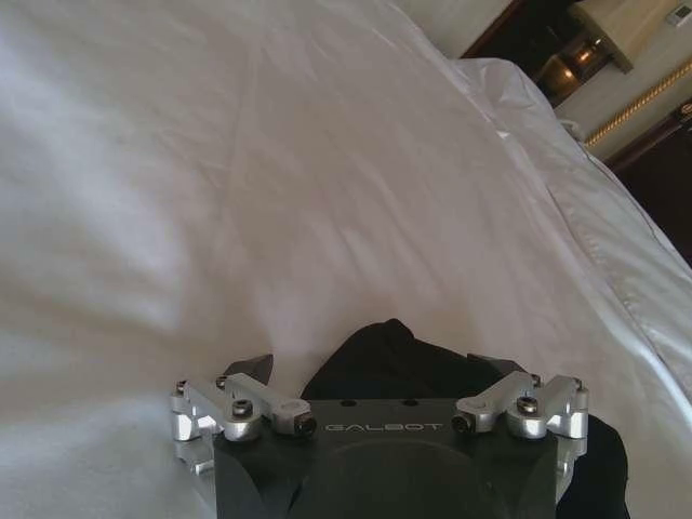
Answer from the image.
Who's closer to the camera, the spot at (x=177, y=370) or the spot at (x=225, y=311)? Format: JSON Answer: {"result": "spot at (x=177, y=370)"}
Which one is deeper in the image, the spot at (x=25, y=87) or the spot at (x=491, y=344)? Format: JSON Answer: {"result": "spot at (x=491, y=344)"}
What depth would a depth sensor at the camera report for the spot at (x=140, y=422)? Measure in cm. Format: JSON Answer: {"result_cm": 14.6}
whats closer to the camera the spot at (x=441, y=226) or the spot at (x=537, y=48)
Format: JSON Answer: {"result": "spot at (x=441, y=226)"}
